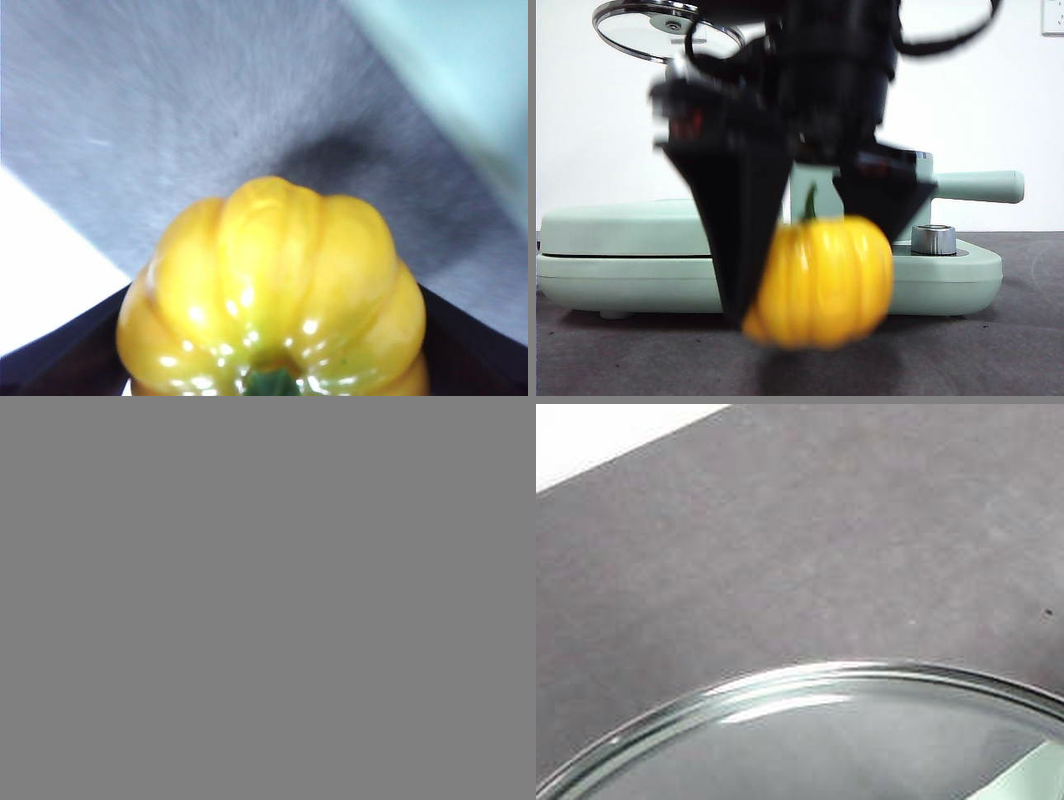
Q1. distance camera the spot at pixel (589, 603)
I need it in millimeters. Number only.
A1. 552

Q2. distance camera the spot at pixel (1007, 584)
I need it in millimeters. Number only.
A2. 538

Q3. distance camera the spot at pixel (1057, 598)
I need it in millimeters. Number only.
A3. 528

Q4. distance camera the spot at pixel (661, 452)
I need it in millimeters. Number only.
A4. 640

